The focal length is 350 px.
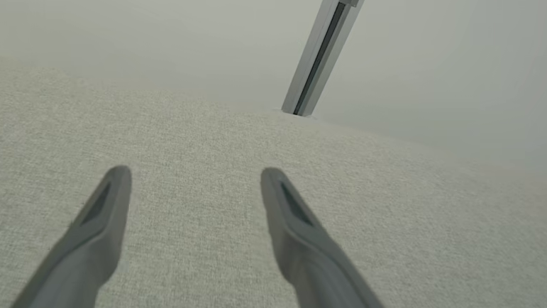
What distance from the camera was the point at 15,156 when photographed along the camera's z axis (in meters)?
0.215

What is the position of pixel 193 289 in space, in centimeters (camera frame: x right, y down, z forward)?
(-4.2, 7.2, 18.1)

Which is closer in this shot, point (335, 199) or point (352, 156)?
point (335, 199)

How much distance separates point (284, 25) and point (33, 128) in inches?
20.37

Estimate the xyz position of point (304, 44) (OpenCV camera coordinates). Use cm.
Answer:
(5.9, -21.4, 69.1)

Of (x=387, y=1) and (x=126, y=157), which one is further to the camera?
(x=387, y=1)

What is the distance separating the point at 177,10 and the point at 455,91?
0.595m

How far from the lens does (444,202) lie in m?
0.346

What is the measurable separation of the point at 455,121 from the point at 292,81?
1.245 ft

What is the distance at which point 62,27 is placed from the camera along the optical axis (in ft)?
1.940

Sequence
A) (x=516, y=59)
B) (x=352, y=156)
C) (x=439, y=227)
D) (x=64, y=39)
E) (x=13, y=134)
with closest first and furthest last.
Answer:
(x=13, y=134) < (x=439, y=227) < (x=352, y=156) < (x=64, y=39) < (x=516, y=59)

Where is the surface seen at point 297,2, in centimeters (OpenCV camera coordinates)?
(4.3, -27.8, 64.6)

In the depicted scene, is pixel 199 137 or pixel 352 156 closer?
pixel 199 137

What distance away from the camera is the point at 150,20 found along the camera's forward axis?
2.018 feet

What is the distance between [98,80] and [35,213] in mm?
239

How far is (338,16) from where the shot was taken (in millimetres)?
696

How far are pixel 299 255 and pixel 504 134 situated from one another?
947 mm

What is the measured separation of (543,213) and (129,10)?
658mm

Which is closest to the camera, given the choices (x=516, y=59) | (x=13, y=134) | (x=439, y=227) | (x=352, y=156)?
(x=13, y=134)

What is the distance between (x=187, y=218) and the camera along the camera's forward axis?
22.1 cm

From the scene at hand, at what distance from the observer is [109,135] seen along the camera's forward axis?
0.271m

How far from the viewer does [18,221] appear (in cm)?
17.4

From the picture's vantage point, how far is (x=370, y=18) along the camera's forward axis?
68.6 centimetres
